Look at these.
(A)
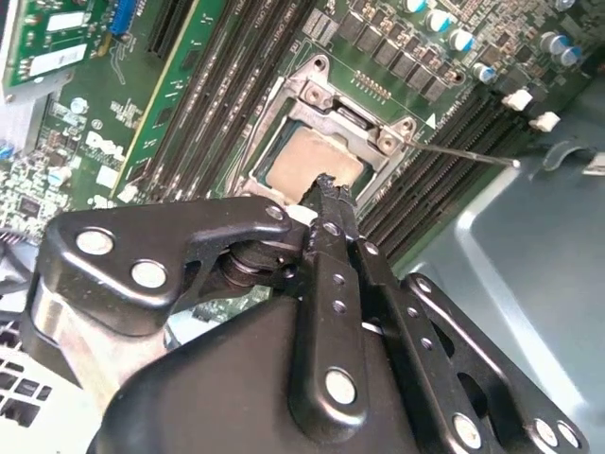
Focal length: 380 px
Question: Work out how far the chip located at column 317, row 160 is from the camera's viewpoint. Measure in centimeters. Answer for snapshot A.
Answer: Somewhere near 19.9 centimetres.

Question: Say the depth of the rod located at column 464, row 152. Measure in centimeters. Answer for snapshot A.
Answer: Maybe 20.1 centimetres.

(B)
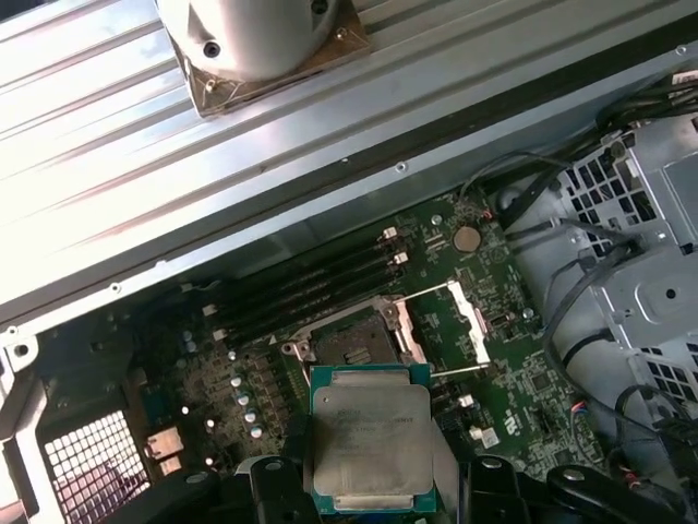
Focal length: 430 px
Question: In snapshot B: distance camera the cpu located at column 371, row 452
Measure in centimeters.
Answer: The depth is 15.5 centimetres.

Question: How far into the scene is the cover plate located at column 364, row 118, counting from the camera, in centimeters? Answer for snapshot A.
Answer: Somewhere near 19.2 centimetres.

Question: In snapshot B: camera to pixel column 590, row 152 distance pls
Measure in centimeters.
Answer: Close to 30.5 centimetres.

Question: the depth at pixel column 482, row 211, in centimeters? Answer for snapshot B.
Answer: I'd estimate 33.9 centimetres.

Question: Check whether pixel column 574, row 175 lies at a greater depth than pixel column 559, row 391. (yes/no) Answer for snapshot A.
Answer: yes

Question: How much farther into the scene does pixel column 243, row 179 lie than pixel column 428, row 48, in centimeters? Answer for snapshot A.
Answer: Around 3.4 centimetres deeper.

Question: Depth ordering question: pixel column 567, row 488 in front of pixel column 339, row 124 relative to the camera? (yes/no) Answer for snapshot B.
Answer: yes

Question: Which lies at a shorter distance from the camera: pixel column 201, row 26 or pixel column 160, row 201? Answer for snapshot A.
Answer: That would be pixel column 201, row 26.

